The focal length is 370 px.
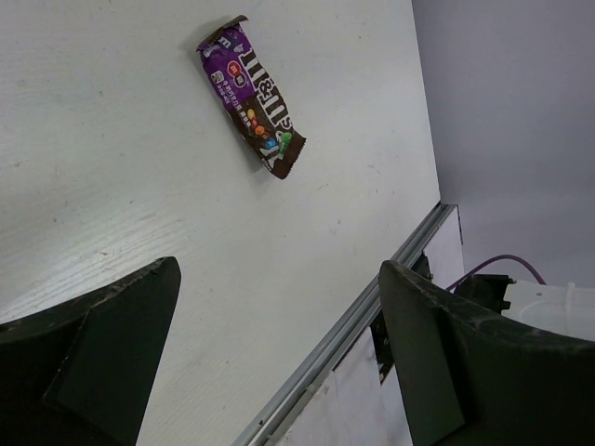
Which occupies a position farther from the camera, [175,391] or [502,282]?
[502,282]

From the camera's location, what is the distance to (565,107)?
1.838 feet

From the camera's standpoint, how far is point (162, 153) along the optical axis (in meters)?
0.25

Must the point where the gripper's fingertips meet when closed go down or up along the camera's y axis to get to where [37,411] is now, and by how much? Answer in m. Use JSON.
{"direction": "down", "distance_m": 0.019}

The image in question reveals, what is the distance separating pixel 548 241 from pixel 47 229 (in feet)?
2.52

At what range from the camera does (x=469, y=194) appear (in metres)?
0.70

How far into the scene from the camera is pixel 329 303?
41.4cm

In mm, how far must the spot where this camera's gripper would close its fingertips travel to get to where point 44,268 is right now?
141

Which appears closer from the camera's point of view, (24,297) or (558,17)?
(24,297)

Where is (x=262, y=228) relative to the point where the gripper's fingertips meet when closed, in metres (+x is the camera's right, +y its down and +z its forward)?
(-0.020, -0.015, 0.179)

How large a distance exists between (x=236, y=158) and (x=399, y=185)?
1.054 feet

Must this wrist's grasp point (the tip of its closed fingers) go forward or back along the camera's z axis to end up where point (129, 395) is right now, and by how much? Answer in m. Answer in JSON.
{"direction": "back", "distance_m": 0.043}

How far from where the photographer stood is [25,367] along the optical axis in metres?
0.07

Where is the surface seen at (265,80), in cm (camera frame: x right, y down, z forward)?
(-2.0, -11.9, 29.6)

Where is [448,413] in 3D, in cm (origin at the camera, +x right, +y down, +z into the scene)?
(3.7, 4.3, 8.4)

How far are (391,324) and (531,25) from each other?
617 mm

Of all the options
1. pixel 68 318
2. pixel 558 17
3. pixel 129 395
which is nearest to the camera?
pixel 68 318

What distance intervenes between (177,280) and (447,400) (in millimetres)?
107

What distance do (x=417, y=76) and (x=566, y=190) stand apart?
0.32m

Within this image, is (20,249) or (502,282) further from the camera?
(502,282)

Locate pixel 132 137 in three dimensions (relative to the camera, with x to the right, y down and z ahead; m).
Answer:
(-0.103, -0.058, 0.236)

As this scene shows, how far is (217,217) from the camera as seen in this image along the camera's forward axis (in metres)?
0.29

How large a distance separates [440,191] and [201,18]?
1.960 feet

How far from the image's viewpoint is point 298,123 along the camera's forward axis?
0.36 m

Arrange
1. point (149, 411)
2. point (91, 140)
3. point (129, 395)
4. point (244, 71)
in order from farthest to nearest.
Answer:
point (244, 71)
point (149, 411)
point (91, 140)
point (129, 395)

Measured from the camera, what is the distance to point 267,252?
0.33 metres

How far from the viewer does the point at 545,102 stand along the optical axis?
571mm
